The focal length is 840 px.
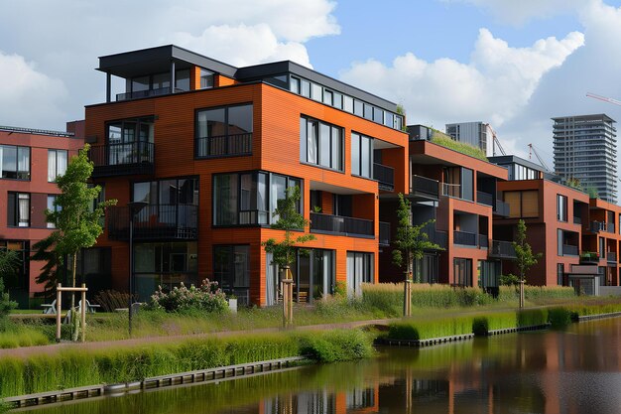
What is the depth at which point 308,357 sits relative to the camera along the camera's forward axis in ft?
75.2

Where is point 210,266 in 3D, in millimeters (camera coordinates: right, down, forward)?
(-4156, 2481, 35156)

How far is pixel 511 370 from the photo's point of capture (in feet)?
72.3

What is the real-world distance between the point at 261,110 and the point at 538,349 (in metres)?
14.6

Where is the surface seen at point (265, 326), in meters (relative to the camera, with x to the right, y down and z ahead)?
(-1.40, 3.70, 26.19)

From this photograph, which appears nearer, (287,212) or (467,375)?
(467,375)

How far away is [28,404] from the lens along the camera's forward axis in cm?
1594

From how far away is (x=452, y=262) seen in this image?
5244cm

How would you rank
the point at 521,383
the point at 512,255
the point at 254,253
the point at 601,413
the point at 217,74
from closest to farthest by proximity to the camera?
the point at 601,413
the point at 521,383
the point at 254,253
the point at 217,74
the point at 512,255

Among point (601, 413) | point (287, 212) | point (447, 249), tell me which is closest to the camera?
point (601, 413)

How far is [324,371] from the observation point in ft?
69.8

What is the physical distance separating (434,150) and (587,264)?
31231 mm

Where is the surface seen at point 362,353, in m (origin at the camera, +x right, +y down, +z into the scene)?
(1.49, 4.20, 24.12)

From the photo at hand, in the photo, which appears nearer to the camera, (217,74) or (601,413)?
(601,413)

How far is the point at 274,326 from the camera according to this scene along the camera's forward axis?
86.9 ft

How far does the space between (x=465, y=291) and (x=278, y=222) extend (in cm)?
1879

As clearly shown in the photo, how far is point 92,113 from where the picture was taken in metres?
39.4

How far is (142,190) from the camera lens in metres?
37.8

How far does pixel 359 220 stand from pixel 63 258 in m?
14.1

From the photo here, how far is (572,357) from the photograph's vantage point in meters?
25.5

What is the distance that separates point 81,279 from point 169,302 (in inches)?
414

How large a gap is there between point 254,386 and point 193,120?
19.6 metres

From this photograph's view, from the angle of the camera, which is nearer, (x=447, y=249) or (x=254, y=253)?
(x=254, y=253)
